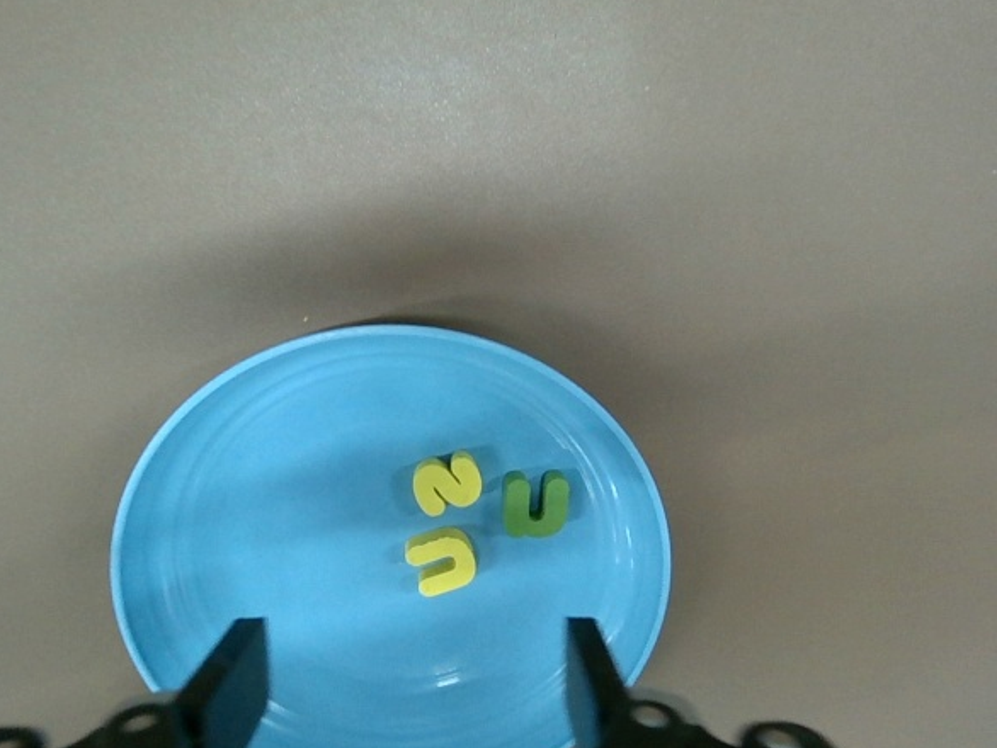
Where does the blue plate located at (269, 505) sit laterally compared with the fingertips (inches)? Roughly 2.3 in to the left for the blue plate located at (269, 505).
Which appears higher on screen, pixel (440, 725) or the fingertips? In the shot, the fingertips appear higher than pixel (440, 725).
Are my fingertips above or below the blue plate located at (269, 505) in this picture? The fingertips appear below the blue plate located at (269, 505) in the picture.
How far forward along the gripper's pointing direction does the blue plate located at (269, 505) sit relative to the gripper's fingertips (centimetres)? The blue plate located at (269, 505): 7.9 cm.
